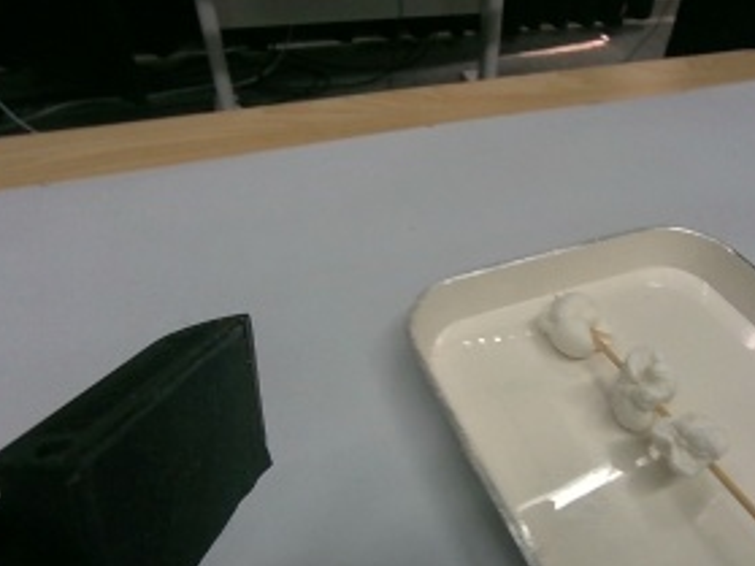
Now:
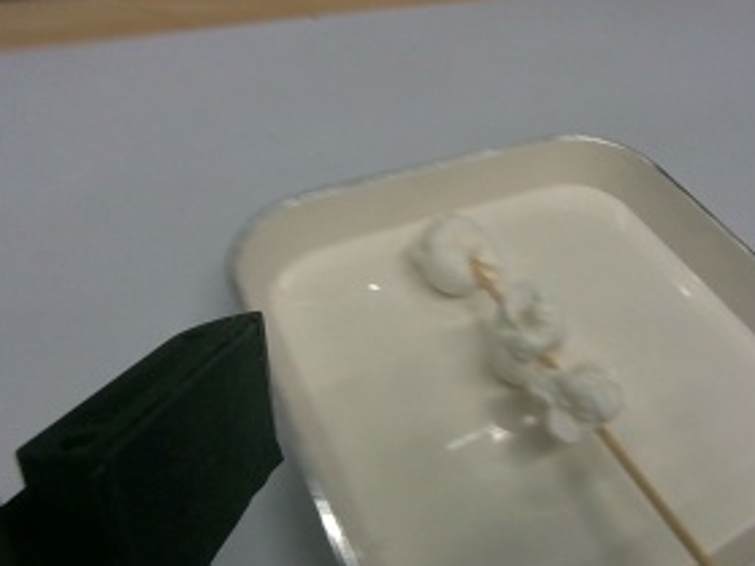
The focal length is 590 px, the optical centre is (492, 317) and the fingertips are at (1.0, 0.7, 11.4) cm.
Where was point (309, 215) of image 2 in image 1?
[459, 291]
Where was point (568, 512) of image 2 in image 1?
[687, 533]
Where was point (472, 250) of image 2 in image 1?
[591, 321]
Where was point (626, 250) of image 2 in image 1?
[714, 321]
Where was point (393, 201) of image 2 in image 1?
[523, 281]
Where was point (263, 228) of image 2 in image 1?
[427, 303]
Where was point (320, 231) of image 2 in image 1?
[466, 305]
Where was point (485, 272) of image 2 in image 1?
[602, 339]
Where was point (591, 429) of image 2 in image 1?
[705, 464]
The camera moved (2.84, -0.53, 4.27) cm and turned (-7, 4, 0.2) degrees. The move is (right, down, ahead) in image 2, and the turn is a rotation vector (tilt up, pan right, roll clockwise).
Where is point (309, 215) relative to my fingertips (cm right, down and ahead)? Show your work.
Same point in image 1: (459, 291)
Lens distortion: small
With the camera's turn undone = (459, 291) rotated by (7, -4, -0.2) degrees = (416, 218)
Shift in x = 416 - 309 = 107 px
Pixels from centre = 416 - 492 = -76 px
Depth = (focal length · move right - pixels from centre · move ahead) / shift = (590 · 2.84 - (-76) · 4.27) / 107 = (1675.6 - (-324.52)) / 107 = 2000.12 / 107 = 18.7 cm
Right of the camera = (x - centre x) · depth / focal length = (309 - 492) · 18.7 / 590 = -5.8 cm
Down from the camera = (y - centre y) · depth / focal length = (215 - 317) · 18.7 / 590 = -3.2 cm
Offset = (right, down, depth) - fingertips = (-5.8, -3.2, 18.7) - (1.0, 0.7, 11.4) = (-6.8, -3.9, 7.3) cm
Between the fingers? no
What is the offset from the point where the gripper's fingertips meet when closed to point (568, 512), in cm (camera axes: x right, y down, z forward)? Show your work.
Same point in image 1: (687, 533)
Lens distortion: small
With the camera's turn undone = (687, 533) rotated by (7, -4, -0.2) degrees = (637, 450)
Shift in x = 637 - 568 = 69 px
Pixels from centre = 637 - 492 = 145 px
Depth = (focal length · move right - pixels from centre · move ahead) / shift = (590 · 2.84 - 145 · 4.27) / 69 = (1675.6 - 619.15) / 69 = 1056.45 / 69 = 15.3 cm
Right of the camera = (x - centre x) · depth / focal length = (568 - 492) · 15.3 / 590 = 2.0 cm
Down from the camera = (y - centre y) · depth / focal length = (512 - 317) · 15.3 / 590 = 5.1 cm
Offset = (right, down, depth) - fingertips = (2.0, 5.1, 15.3) - (1.0, 0.7, 11.4) = (1.0, 4.4, 3.9) cm
Between the fingers? no
